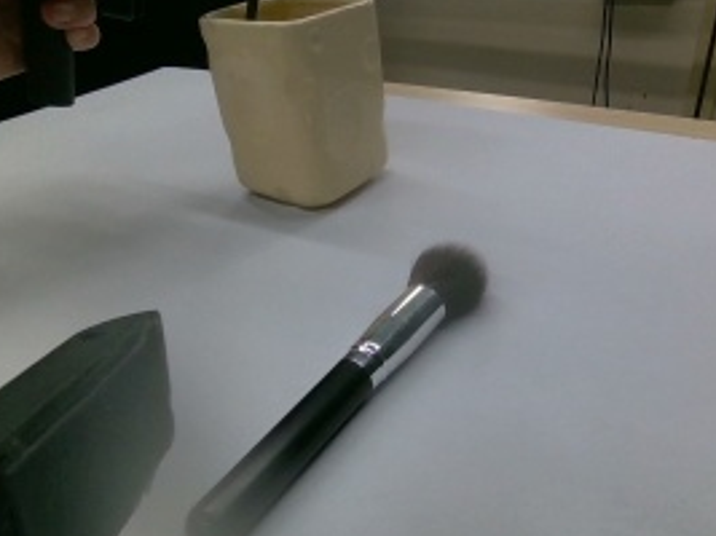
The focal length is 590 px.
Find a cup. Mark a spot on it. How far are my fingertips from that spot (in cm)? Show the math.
Where the fingertips would meet: at (444, 325), depth ≈ 11.2 cm
Cup: at (293, 57), depth ≈ 30.0 cm
Forward = object depth − fingertip depth = 30.0 − 11.2 = 18.8 cm
Right of the fingertips ≈ -6.3 cm
Down from the fingertips ≈ -12.7 cm
Distance = √(forward² + right² + down²) = √(18.8² + (-6.3)² + (-12.7)²) = 23.5 cm
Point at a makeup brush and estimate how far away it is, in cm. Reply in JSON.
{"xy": [441, 296], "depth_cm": 25.2}
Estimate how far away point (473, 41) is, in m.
1.583
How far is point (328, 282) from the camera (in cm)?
29.3
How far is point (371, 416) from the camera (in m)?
0.217
